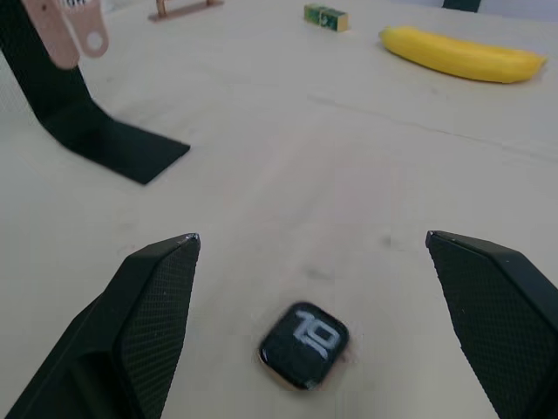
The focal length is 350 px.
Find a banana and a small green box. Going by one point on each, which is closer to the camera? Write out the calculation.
Banana: at (462, 58), depth ≈ 36.6 cm
Small green box: at (328, 17), depth ≈ 48.2 cm
Depths: 36.6 < 48.2
Answer: banana
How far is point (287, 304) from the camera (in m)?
0.174
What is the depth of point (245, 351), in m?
0.156
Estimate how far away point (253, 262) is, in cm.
19.3
